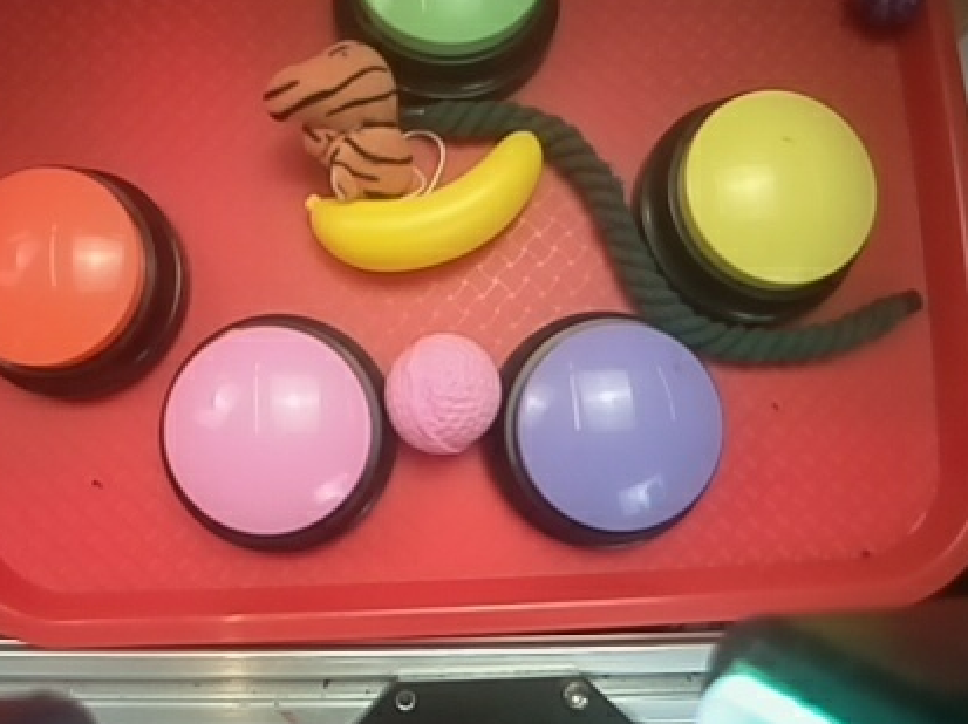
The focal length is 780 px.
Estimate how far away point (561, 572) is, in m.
0.288
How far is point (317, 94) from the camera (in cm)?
25.6
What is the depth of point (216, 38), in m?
0.299
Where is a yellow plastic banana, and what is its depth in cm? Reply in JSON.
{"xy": [406, 233], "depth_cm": 27.3}
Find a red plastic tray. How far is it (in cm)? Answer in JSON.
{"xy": [111, 31], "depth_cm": 29.8}
